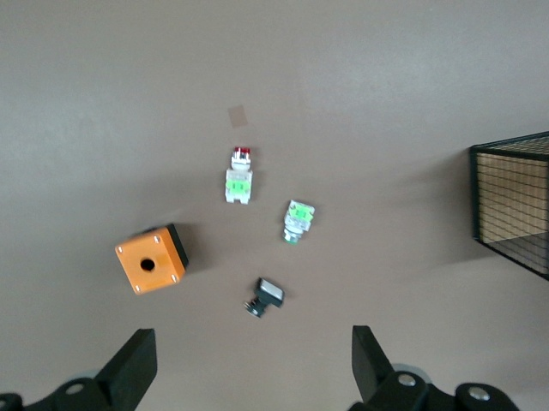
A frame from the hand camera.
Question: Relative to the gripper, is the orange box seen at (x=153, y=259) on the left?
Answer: yep

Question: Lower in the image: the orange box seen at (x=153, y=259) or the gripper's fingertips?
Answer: the gripper's fingertips

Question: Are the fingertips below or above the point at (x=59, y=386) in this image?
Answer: above

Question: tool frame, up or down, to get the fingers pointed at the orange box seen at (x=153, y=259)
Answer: down

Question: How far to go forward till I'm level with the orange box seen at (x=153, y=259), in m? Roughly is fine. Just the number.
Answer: 0.31

